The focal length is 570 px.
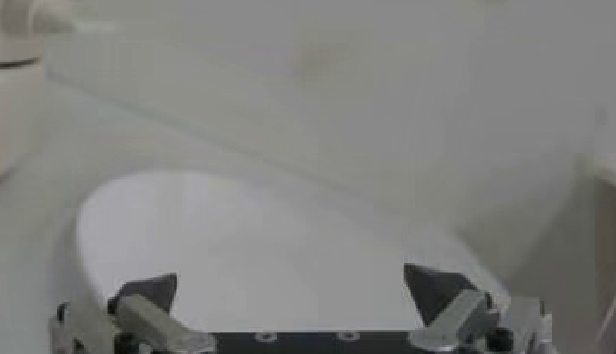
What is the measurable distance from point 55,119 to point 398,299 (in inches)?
14.48

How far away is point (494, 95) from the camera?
735 mm

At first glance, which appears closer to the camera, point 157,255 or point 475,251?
point 157,255

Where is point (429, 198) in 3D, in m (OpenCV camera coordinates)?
(0.158, 0.028, 0.764)

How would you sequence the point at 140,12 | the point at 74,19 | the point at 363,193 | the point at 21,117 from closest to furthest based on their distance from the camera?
1. the point at 74,19
2. the point at 21,117
3. the point at 140,12
4. the point at 363,193

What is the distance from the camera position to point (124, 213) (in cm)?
37.5

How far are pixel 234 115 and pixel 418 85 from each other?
23.5cm

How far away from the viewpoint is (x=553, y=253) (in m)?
0.81

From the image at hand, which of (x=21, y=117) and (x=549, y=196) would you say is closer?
(x=21, y=117)

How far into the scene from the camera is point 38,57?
364 mm

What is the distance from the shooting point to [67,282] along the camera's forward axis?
31.2cm

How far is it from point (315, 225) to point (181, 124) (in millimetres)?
271

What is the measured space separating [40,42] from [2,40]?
0.140 ft

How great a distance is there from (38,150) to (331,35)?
37.6cm

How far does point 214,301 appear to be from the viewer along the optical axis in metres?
0.35

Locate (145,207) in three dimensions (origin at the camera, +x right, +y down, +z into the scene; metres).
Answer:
(-0.117, 0.021, 0.400)

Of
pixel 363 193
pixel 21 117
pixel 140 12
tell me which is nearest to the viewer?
pixel 21 117

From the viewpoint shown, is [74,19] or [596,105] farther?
[596,105]

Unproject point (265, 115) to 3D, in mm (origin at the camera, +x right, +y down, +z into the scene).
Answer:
(-54, -77, 712)

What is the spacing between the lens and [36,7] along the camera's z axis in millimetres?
299

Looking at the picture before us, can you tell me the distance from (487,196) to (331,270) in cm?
38.2

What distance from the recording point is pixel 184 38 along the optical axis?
0.68 meters

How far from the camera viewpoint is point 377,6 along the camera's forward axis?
0.69 m
